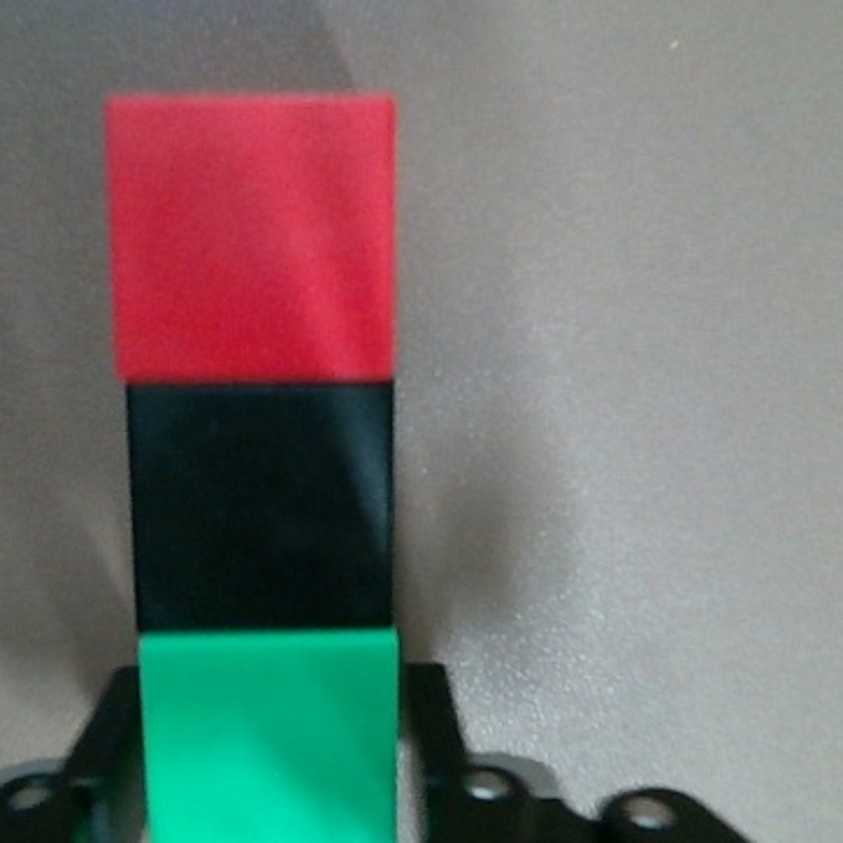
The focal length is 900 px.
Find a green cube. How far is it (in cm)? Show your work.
Location: (270, 725)
Endpoints: (146, 752), (397, 748)
Size in pixels = √((397 − 146)² + (752 − 748)²) = 251 px
Actual size ≈ 3.5 cm
Distance = focal length × actual size / size in pixels = 900 × 3.5 / 251 = 12.5 cm
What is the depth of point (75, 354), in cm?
15.0
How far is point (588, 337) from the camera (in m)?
0.15
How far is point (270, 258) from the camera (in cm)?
11.5
